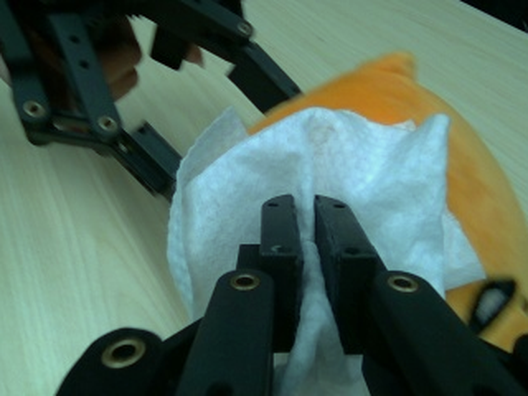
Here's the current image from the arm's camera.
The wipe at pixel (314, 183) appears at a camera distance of 11.5 cm.
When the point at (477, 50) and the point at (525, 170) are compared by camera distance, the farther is the point at (477, 50).
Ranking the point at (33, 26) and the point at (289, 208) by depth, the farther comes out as the point at (33, 26).
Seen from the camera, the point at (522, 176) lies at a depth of 26.9 cm.
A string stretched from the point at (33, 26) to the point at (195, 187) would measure 9.8 cm.
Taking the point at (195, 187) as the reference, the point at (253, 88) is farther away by 6.1 cm.
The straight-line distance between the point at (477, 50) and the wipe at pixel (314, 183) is 39.8 cm.
